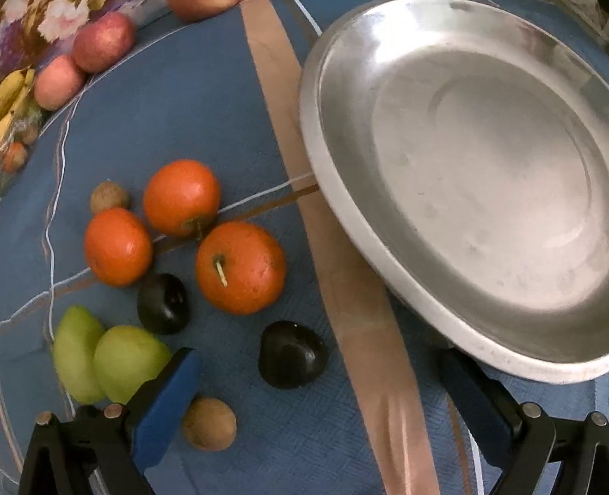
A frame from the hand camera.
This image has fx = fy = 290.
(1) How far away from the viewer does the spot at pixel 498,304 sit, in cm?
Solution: 9.9
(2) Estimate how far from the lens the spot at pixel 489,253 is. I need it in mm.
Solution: 108
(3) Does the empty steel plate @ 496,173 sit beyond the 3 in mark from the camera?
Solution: yep
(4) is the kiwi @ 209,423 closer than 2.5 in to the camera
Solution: nope
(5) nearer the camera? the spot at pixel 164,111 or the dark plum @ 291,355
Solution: dark plum @ 291,355
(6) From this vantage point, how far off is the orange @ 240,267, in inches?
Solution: 3.8
